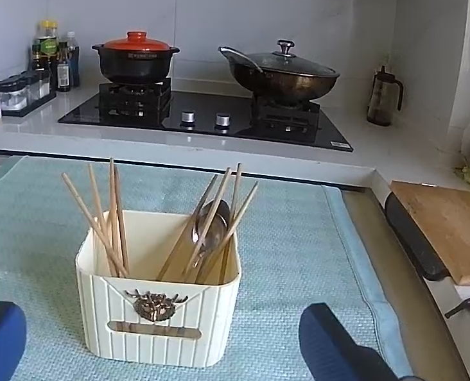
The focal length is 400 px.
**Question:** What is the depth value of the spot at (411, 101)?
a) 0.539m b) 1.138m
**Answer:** b) 1.138m

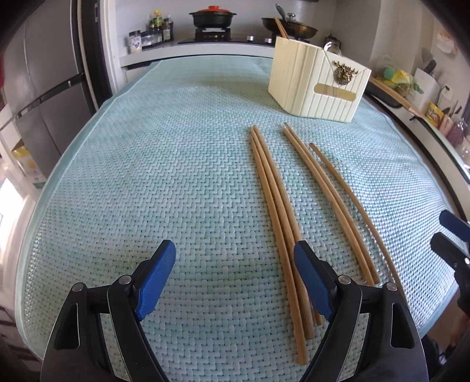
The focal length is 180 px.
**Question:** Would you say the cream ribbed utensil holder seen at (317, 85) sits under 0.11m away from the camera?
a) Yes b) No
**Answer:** b) No

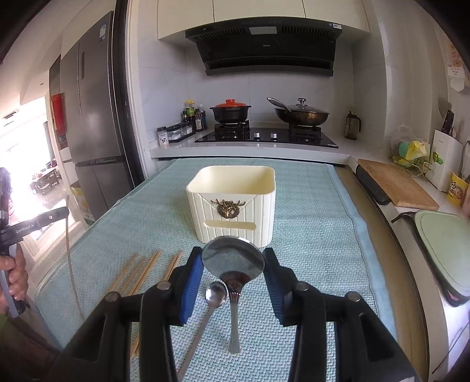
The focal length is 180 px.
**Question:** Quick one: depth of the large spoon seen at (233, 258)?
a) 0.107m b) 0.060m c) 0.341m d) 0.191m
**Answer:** a) 0.107m

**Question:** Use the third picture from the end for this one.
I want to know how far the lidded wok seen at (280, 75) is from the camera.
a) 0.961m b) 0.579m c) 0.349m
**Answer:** a) 0.961m

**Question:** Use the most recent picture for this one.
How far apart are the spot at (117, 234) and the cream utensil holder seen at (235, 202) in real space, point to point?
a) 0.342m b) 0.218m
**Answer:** a) 0.342m

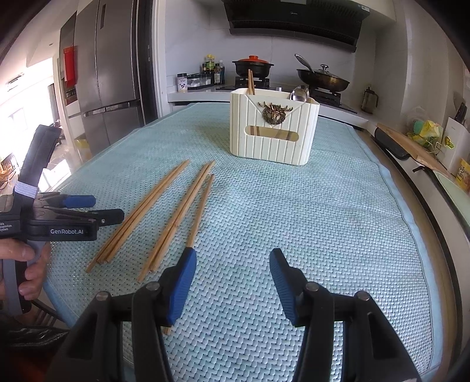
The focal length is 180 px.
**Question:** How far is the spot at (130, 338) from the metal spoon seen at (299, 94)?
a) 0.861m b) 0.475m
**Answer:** b) 0.475m

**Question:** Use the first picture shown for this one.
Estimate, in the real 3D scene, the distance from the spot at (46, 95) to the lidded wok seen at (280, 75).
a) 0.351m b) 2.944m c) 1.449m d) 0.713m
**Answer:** d) 0.713m

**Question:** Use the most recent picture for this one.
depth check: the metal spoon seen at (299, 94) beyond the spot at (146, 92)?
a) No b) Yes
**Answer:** a) No

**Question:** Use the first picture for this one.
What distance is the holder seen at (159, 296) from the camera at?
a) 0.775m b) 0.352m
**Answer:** b) 0.352m

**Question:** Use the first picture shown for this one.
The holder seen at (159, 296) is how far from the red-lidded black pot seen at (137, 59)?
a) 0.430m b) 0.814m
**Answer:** b) 0.814m

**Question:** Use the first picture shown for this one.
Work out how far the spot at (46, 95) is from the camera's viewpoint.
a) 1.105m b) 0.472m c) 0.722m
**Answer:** a) 1.105m

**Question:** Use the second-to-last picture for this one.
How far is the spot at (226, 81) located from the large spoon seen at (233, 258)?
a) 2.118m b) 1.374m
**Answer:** b) 1.374m

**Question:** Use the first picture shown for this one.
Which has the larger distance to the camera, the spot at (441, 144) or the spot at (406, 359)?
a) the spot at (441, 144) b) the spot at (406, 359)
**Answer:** a) the spot at (441, 144)

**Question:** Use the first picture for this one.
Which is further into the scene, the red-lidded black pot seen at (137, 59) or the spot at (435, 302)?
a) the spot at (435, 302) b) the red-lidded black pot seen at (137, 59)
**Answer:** b) the red-lidded black pot seen at (137, 59)

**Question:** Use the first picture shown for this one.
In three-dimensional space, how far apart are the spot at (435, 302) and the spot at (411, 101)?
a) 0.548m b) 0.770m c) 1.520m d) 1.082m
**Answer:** b) 0.770m

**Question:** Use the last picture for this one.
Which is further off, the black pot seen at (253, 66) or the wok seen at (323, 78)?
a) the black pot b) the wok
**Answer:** a) the black pot

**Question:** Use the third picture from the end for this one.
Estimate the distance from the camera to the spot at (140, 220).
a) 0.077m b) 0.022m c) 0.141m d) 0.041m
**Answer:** c) 0.141m

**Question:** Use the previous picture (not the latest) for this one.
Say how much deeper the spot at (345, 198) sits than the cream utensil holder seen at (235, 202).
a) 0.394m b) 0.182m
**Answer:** b) 0.182m

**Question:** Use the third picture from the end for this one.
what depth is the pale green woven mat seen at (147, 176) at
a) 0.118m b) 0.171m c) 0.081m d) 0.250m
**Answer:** b) 0.171m

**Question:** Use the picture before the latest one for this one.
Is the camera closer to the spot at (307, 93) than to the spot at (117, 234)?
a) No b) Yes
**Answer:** a) No

